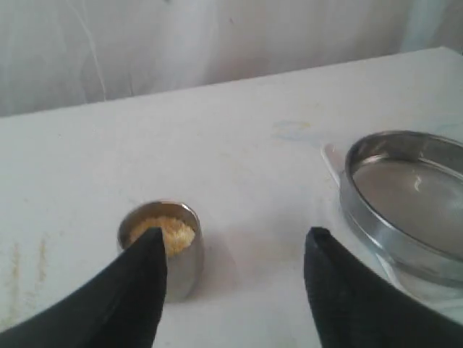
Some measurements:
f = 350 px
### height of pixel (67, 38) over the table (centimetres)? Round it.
8 cm

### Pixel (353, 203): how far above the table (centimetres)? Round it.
4 cm

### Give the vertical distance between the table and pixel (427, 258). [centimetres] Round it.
4 cm

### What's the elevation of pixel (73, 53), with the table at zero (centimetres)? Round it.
6 cm

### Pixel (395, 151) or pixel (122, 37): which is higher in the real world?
pixel (122, 37)

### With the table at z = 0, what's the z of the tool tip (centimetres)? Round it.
20 cm

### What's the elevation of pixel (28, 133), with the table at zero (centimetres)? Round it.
0 cm

